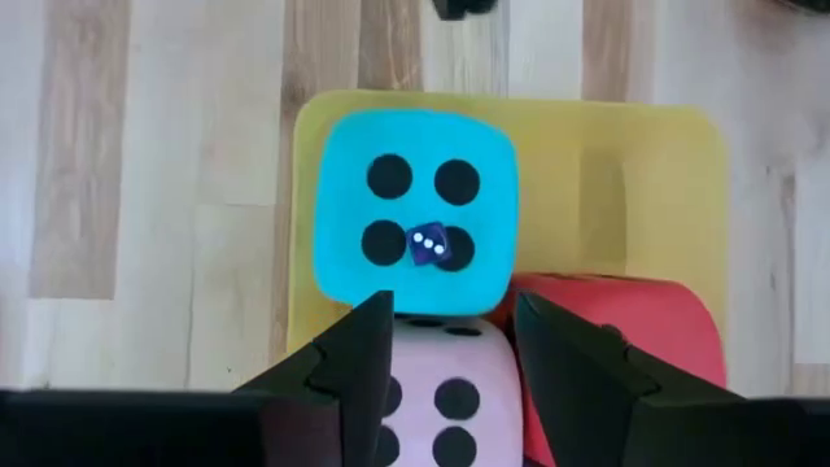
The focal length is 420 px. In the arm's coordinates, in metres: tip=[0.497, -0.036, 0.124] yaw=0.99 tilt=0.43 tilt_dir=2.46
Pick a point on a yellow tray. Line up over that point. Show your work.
Yellow tray: pixel (649, 169)
Where the gripper would land: (439, 293)
Gap right in the image ≈ 0.132 m
Gap up in the image ≈ 0.067 m
Image right, in the arm's axes = (cos(yaw), sin(yaw)) = (cos(0.99), sin(0.99)) = (0.549, 0.836)
Image up, in the arm's axes = (-sin(yaw), cos(yaw)) = (-0.836, 0.549)
Move = gap right · image right + gap up · image up = 0.132 · (0.549, 0.836) + 0.067 · (-0.836, 0.549) = (0.016, 0.147) m
New position = tip + move = (0.497, -0.036) + (0.016, 0.147) = (0.513, 0.111) m
Distance to move = √(0.016² + 0.147²) = 0.148 m
Lined up before moving (within 0.02 m)? 0.148 ≥ 0.02, so no
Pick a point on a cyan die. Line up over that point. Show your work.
Cyan die: pixel (414, 213)
Where the gripper would land: (439, 293)
Gap right in the image ≈ -0.009 m
Gap up in the image ≈ 0.031 m
Image right, in the arm's axes = (cos(yaw), sin(yaw)) = (cos(0.99), sin(0.99)) = (0.549, 0.836)
Image up, in the arm's axes = (-sin(yaw), cos(yaw)) = (-0.836, 0.549)
Move = gap right · image right + gap up · image up = -0.009 · (0.549, 0.836) + 0.031 · (-0.836, 0.549) = (-0.031, 0.009) m
New position = tip + move = (0.497, -0.036) + (-0.031, 0.009) = (0.466, -0.027) m
Distance to move = √((-0.031)² + 0.009²) = 0.032 m
Lined up before moving (within 0.02 m)? 0.032 ≥ 0.02, so no
